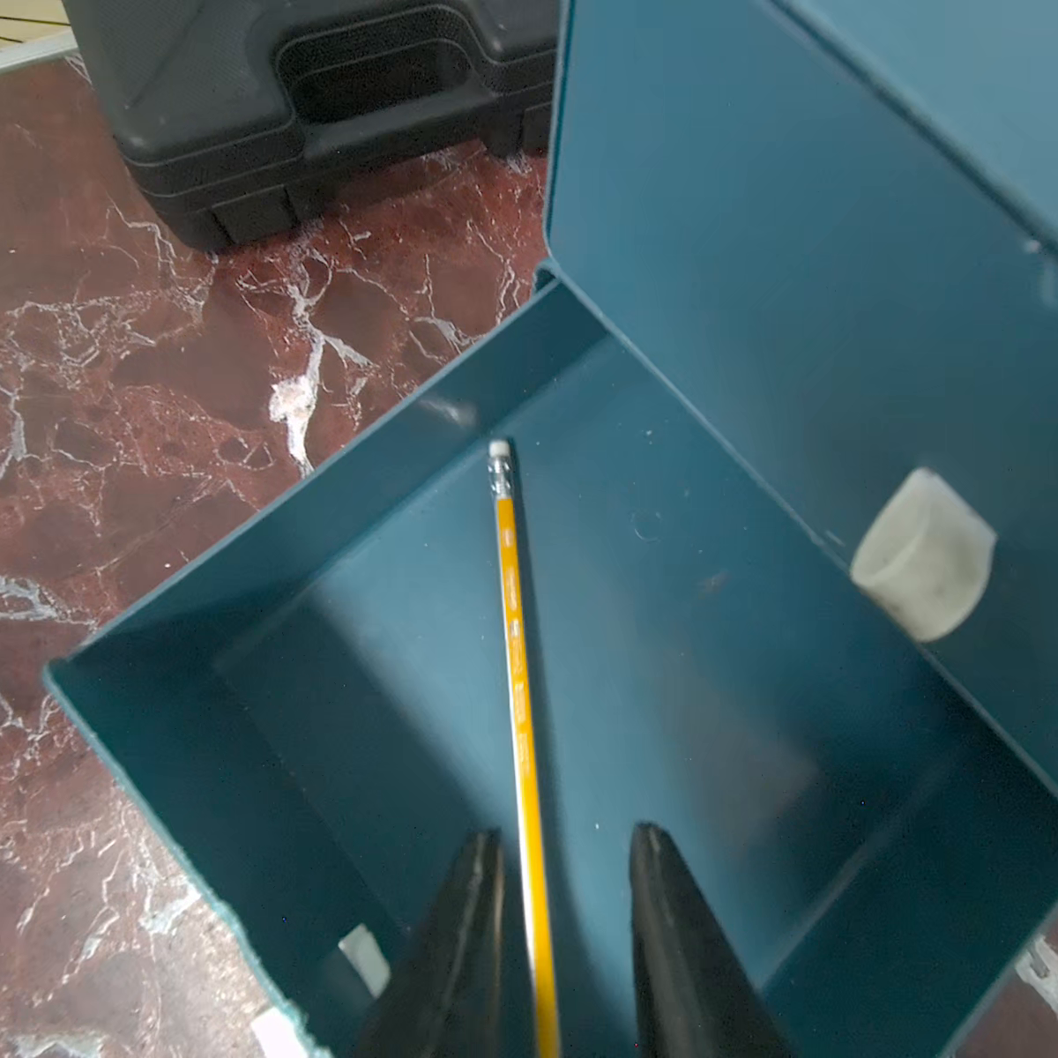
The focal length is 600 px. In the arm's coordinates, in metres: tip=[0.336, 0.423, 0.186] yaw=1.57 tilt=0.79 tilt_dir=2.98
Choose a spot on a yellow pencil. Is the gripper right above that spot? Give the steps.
Yellow pencil: at (534, 887)
Going straight down, the gripper lands at: (518, 796)
Gap right in the picture ≈ 0.005 m
Gap up in the picture ≈ -0.023 m
Picture right, in the arm's axes = (cos(yaw), sin(yaw)) = (cos(1.57), sin(1.57)) = (0.001, 1.000)
Picture up, in the arm's axes = (-sin(yaw), cos(yaw)) = (-1.000, 0.001)
Move = gap right × picture right + gap up × picture up = 0.005 × (0.001, 1.000) + (-0.023) × (-1.000, 0.001) = (0.023, 0.005) m
Target = tip + move = (0.336, 0.423) + (0.023, 0.005) = (0.359, 0.428) m
Length of the move = √(0.023² + 0.005²) = 0.024 m
Lined up (within 0.02 m)? 0.024 ≥ 0.02, so no
